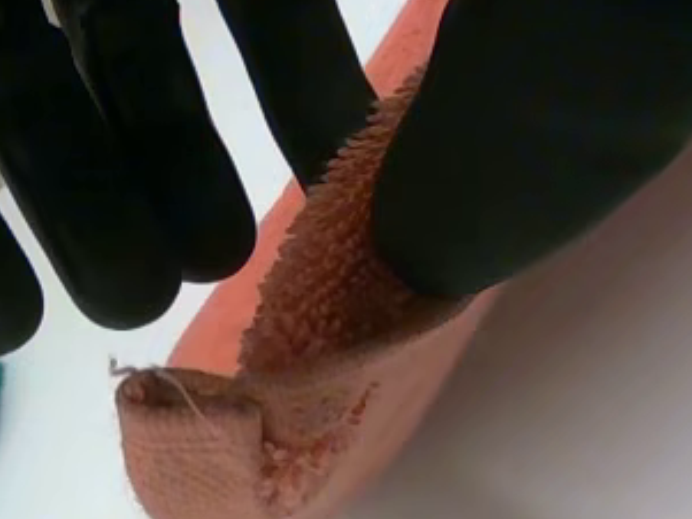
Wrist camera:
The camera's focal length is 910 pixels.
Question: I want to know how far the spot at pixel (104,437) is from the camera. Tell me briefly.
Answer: About 17.7 inches.

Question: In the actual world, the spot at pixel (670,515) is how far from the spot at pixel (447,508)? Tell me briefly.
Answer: Around 2.8 inches.

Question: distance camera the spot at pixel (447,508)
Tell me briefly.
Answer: Around 12.2 inches.

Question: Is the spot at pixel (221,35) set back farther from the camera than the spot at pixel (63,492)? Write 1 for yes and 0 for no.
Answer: 1

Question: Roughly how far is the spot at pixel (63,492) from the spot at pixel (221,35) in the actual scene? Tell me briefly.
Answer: Straight line: 13.4 inches.

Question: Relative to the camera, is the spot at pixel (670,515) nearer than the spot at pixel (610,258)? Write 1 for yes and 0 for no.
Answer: 1

